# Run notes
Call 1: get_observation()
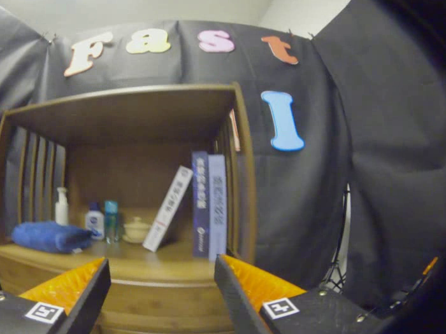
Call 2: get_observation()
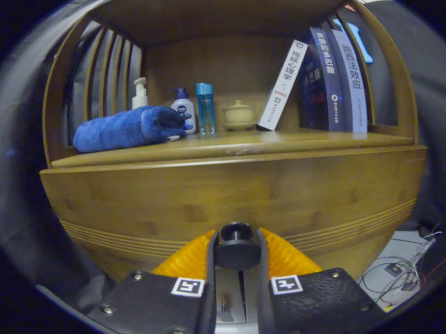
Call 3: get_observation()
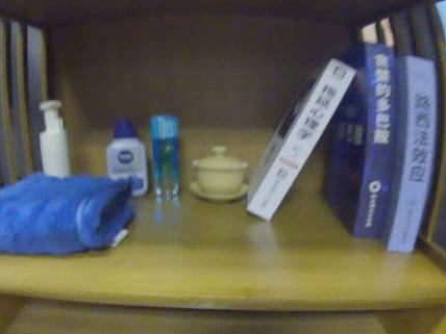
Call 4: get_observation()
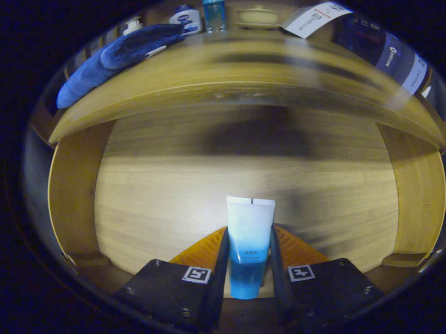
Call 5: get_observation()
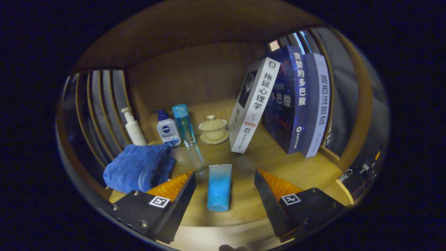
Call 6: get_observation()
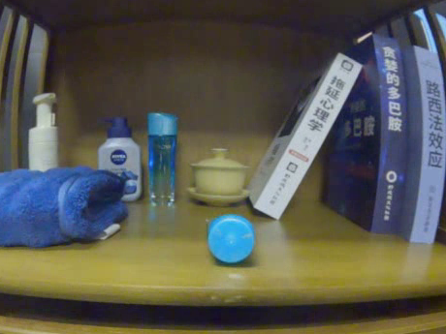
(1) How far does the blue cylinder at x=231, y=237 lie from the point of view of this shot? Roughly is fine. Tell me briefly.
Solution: The depth is 0.20 m.
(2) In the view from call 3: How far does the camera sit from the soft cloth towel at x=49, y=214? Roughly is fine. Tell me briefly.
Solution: Maybe 0.29 m.
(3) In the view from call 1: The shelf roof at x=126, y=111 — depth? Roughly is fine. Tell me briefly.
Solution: It's about 0.42 m away.
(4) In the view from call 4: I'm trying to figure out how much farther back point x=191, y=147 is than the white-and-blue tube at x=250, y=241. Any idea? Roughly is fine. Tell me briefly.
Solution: Roughly 0.10 m.
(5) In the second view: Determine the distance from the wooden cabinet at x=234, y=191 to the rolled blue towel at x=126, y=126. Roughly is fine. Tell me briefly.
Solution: Straight line: 0.17 m.
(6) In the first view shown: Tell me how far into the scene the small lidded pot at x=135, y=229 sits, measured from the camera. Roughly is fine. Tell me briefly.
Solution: Somewhere near 0.51 m.
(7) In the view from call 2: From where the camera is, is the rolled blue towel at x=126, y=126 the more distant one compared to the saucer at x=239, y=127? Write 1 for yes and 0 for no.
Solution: 0
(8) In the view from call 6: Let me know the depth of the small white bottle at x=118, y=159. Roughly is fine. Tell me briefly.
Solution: Roughly 0.43 m.
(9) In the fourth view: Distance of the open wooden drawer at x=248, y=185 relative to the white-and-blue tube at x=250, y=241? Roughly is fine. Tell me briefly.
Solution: ~0.08 m
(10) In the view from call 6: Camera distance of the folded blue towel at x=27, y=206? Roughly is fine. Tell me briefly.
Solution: Depth: 0.21 m.
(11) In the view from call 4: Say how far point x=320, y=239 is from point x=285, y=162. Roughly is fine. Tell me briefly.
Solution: 0.12 m or so.
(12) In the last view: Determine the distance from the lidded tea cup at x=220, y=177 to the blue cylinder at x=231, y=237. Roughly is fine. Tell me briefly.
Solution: Approximately 0.21 m.
